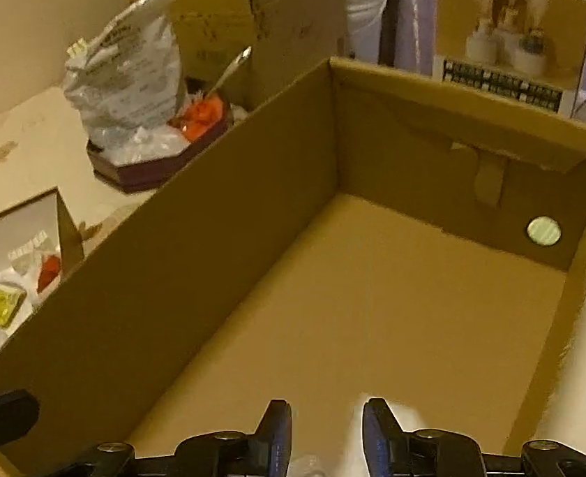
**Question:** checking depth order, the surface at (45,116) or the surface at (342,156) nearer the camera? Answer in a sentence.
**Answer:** Pretty sure it's the surface at (342,156).

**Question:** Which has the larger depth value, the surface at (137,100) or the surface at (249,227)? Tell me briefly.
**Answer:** the surface at (137,100)

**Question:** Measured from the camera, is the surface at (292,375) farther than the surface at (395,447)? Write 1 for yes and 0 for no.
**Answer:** 1

